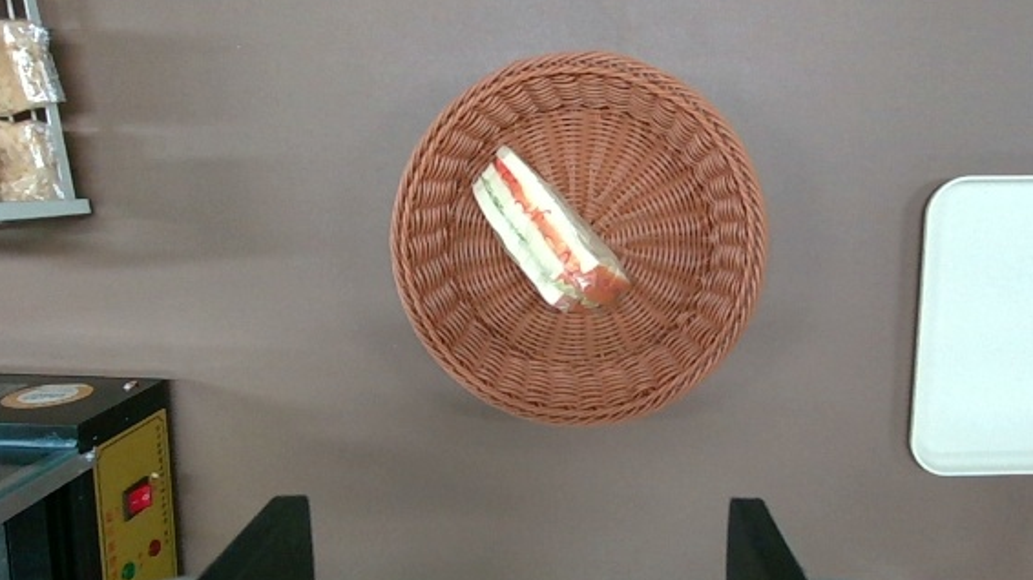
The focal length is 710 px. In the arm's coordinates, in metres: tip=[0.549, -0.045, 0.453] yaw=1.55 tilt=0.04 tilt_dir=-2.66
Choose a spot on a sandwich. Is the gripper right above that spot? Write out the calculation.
Sandwich: pixel (546, 230)
Going straight down, the gripper lands at: (566, 296)
Gap right in the image ≈ -0.015 m
Gap up in the image ≈ 0.044 m
Image right, in the arm's axes = (cos(yaw), sin(yaw)) = (cos(1.55), sin(1.55)) = (0.021, 1.000)
Image up, in the arm's axes = (-sin(yaw), cos(yaw)) = (-1.000, 0.021)
Move = gap right × image right + gap up × image up = -0.015 × (0.021, 1.000) + 0.044 × (-1.000, 0.021) = (-0.044, -0.014) m
Goal = tip + move = (0.549, -0.045) + (-0.044, -0.014) = (0.505, -0.059) m
Distance to move = √((-0.044)² + (-0.014)²) = 0.046 m
Lined up (within 0.02 m)? 0.046 ≥ 0.02, so no
